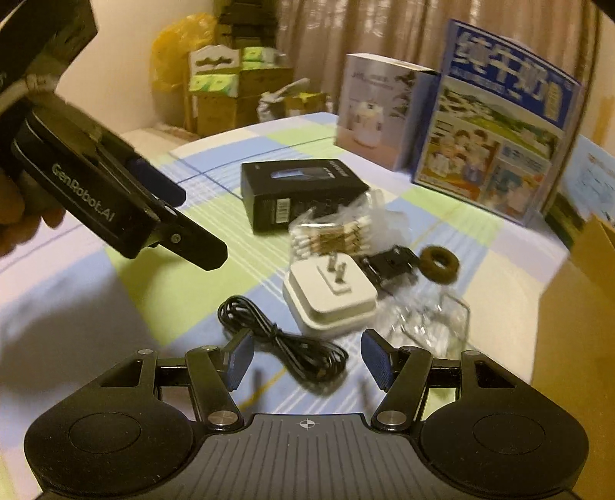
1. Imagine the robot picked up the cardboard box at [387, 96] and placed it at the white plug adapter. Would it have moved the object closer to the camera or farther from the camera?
Closer.
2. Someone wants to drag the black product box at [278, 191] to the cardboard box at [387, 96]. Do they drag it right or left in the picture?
Right.
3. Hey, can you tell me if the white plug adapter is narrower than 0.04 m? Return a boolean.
False
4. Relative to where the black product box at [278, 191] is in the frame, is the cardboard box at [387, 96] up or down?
Up.
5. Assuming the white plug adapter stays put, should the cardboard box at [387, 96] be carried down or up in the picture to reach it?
Down.
